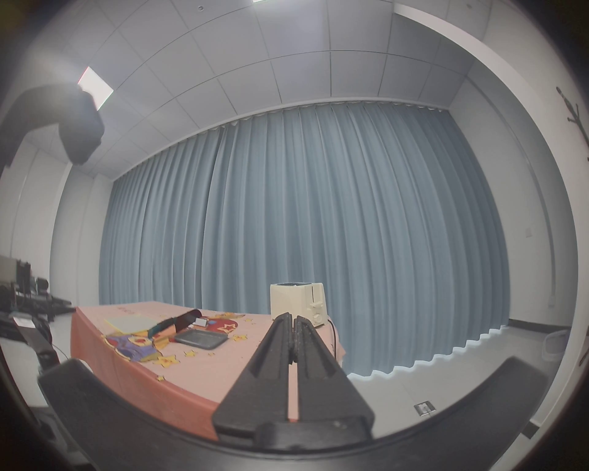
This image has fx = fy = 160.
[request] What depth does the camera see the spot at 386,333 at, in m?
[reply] Its depth is about 1.02 metres.
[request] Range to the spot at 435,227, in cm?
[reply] It's roughly 106 centimetres from the lens.
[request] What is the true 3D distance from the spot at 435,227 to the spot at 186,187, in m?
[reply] Looks like 2.55 metres.
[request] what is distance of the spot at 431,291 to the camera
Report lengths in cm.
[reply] It's 100 centimetres away.
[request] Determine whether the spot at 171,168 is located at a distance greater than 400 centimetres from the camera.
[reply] No
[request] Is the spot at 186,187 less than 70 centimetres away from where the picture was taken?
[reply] No
